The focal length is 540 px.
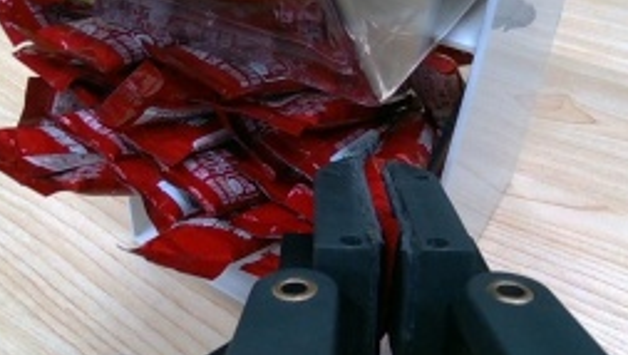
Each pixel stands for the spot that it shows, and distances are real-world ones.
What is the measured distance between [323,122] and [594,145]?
0.214 meters

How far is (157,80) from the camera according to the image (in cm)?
12.4

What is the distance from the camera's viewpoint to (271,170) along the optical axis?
14.1 centimetres

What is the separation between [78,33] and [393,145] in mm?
86

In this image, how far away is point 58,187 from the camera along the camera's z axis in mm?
133

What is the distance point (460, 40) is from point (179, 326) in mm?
161

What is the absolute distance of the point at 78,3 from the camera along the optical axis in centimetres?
14.5

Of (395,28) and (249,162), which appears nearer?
(395,28)

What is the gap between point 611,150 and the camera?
277 millimetres

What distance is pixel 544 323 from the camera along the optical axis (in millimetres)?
65

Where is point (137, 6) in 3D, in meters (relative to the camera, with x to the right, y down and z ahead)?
(-0.042, -0.041, 0.131)

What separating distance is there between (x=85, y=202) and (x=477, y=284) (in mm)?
245

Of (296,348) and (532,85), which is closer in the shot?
(296,348)

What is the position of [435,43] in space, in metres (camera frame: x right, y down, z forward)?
(0.027, -0.030, 0.121)

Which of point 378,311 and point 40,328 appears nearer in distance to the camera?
point 378,311

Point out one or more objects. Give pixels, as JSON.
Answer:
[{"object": "red packet", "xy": [385, 157]}, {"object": "clear wall", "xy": [510, 50]}]

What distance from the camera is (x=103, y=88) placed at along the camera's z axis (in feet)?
0.543

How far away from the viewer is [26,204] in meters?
0.277
